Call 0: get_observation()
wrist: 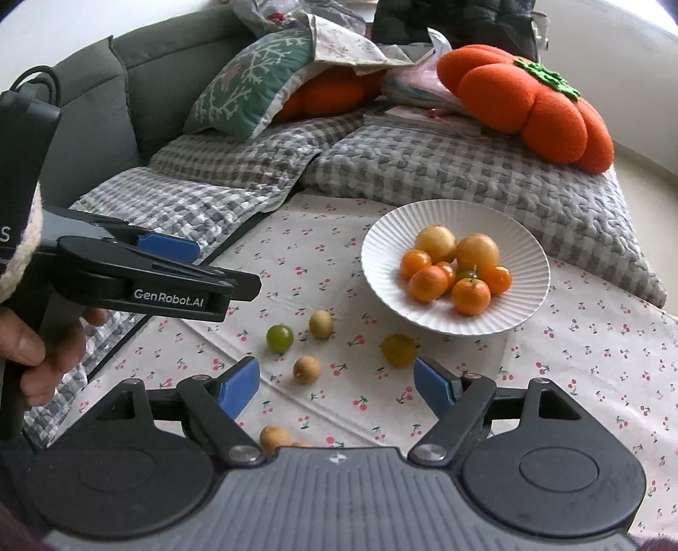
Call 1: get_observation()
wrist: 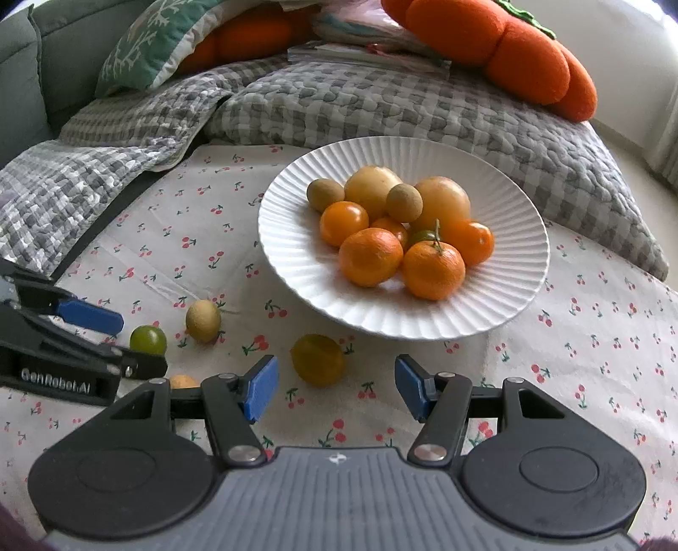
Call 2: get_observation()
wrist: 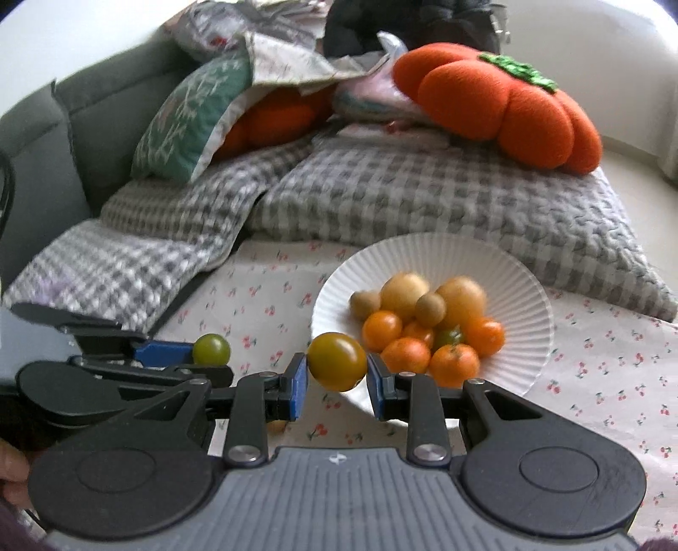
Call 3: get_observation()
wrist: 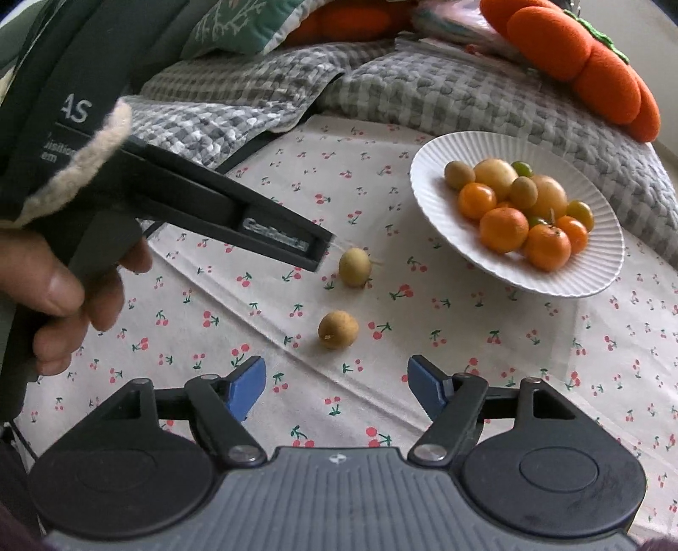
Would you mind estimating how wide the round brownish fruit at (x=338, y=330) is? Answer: 2.5 cm
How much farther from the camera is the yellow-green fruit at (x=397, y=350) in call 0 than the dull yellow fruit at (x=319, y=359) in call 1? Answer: 10.8 cm
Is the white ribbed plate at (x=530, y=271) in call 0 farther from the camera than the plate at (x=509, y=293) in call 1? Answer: yes
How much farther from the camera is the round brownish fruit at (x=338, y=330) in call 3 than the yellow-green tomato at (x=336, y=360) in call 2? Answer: 6.5 cm
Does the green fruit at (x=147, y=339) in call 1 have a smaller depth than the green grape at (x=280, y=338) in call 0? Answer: yes
